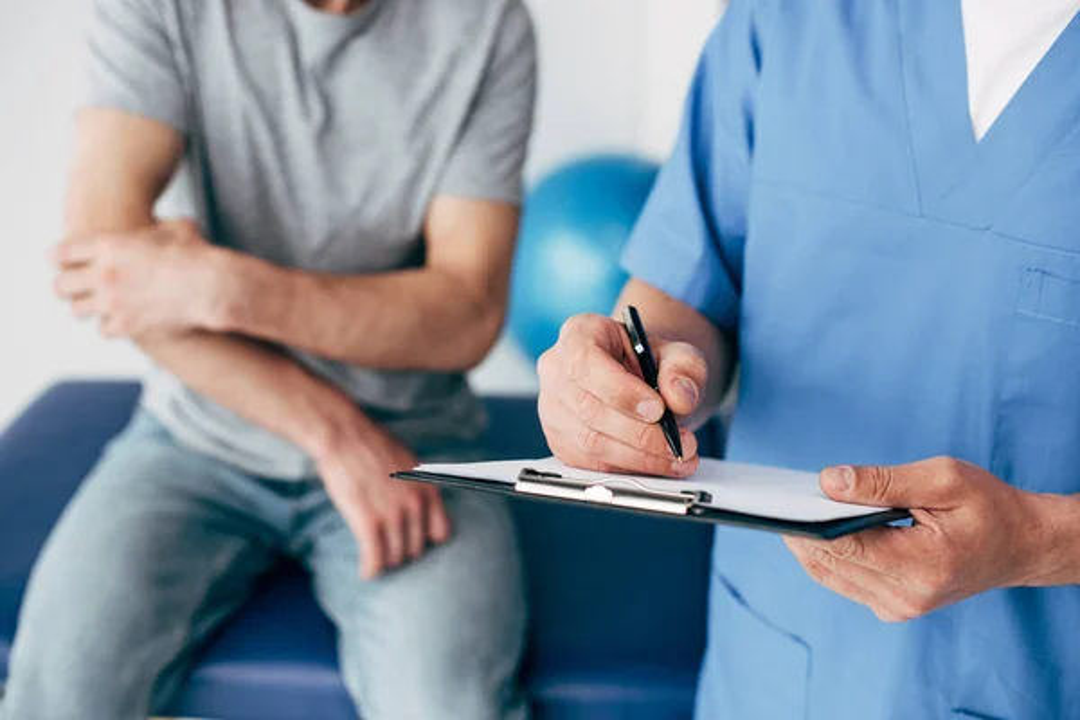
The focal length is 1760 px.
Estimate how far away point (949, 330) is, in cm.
107.3
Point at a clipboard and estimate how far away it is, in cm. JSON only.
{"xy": [661, 495], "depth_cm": 90.3}
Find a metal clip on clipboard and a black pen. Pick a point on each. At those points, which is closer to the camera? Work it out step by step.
Metal clip on clipboard: at (609, 492), depth ≈ 91.8 cm
Black pen: at (650, 375), depth ≈ 102.6 cm
Depths: 91.8 < 102.6
Closer: metal clip on clipboard
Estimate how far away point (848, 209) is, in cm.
111.0
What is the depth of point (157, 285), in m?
1.38
